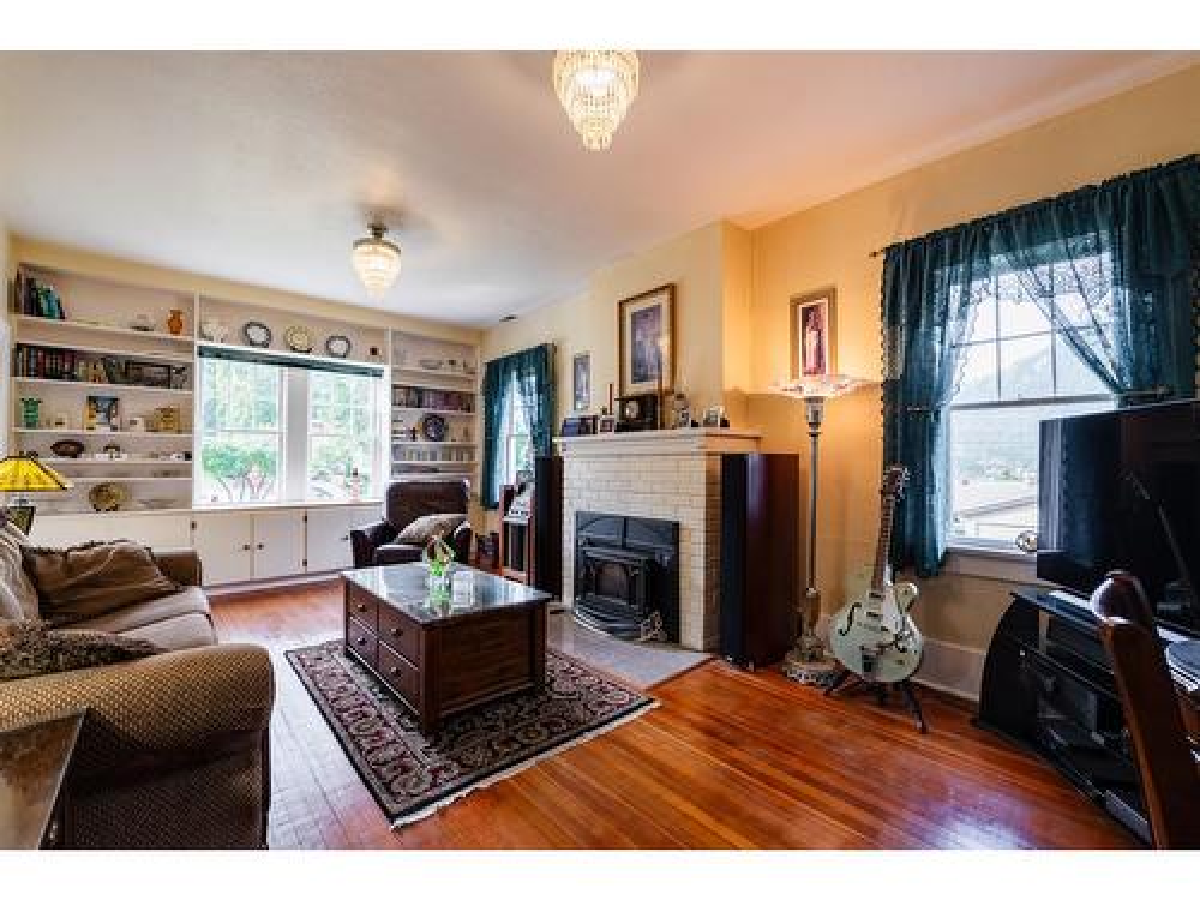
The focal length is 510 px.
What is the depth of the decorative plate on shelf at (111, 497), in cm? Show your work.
Edge pixels: (88, 497), (129, 497)
True size ≈ 31.6 cm
Size in pixels = 129 − 88 = 41 px
Depth = focal length × true size / size in pixels = 510 × 31.6 / 41 = 393.1 cm
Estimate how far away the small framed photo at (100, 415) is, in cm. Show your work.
Edge pixels: (102, 395), (102, 431)
True size ≈ 27.5 cm
Size in pixels = 431 − 395 = 36 px
Depth = focal length × true size / size in pixels = 510 × 27.5 / 36 = 389.6 cm
